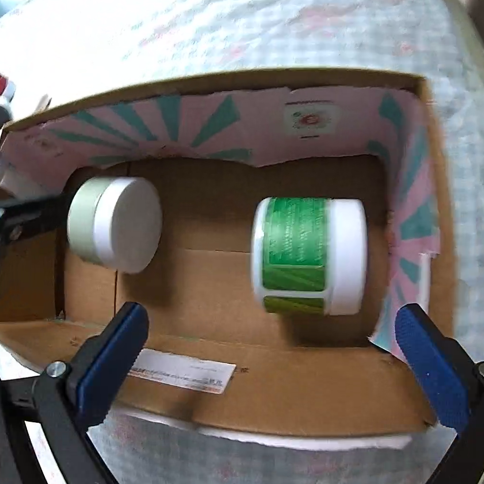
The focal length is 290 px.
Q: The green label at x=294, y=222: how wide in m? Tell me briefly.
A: Close to 0.031 m.
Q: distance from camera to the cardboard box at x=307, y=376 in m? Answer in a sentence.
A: It's roughly 0.145 m from the lens.
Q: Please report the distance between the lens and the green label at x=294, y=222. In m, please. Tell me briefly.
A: Maybe 0.147 m.
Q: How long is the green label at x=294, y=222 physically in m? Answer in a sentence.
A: That's around 0.049 m.
